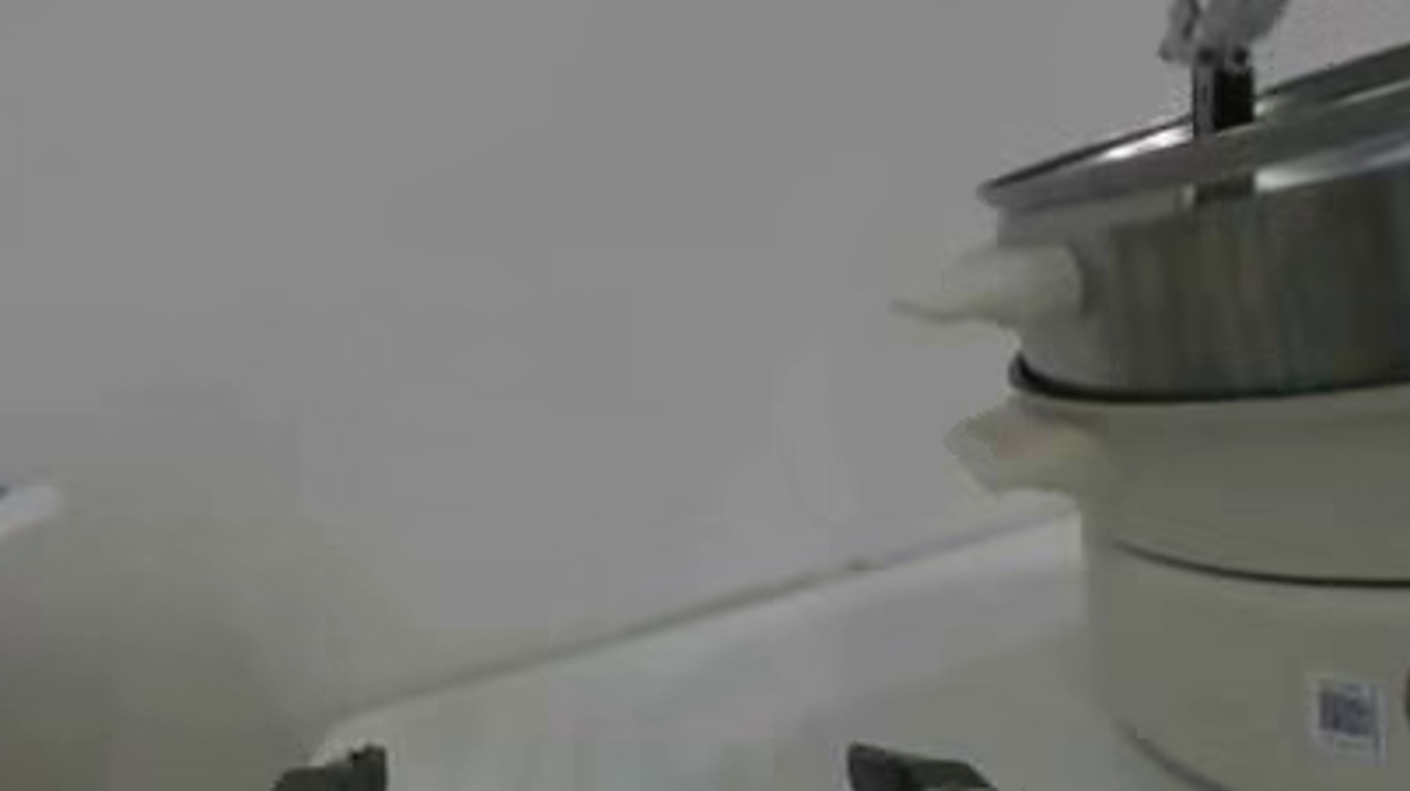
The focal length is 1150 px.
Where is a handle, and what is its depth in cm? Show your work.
Position in the image: (1012, 288)
Edges: (914, 288), (1082, 288)
Span in the image = 1082 − 914 = 168 px
Real span ≈ 5.5 cm
Distance = focal length × real span ÷ span in the image = 1150 × 5.5 ÷ 168 = 37.6 cm
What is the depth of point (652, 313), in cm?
70.8
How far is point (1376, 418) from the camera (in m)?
0.296
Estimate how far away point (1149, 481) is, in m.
0.361
